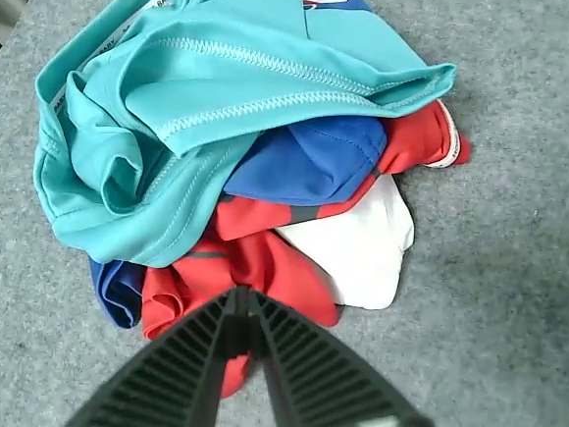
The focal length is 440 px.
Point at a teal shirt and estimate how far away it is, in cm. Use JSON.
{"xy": [152, 117], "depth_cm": 20.4}
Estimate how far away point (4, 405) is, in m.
0.32
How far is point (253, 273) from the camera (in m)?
0.24
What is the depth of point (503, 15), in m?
0.30
